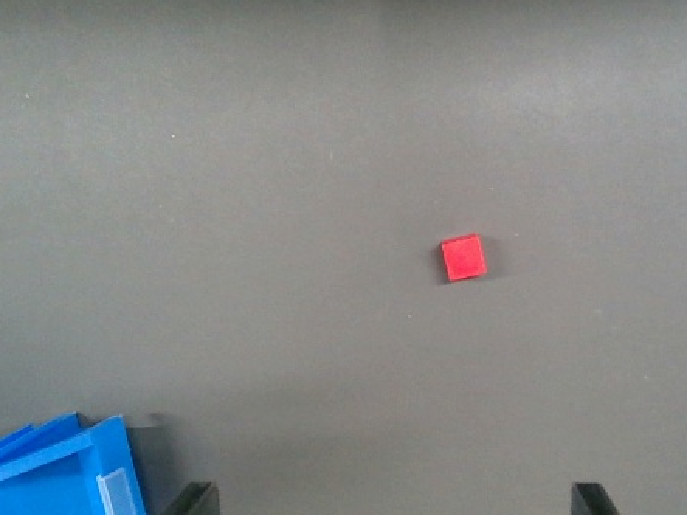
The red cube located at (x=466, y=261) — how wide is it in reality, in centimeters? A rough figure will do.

approximately 4 cm

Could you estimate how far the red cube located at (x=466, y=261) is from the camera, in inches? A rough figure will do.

approximately 22 in

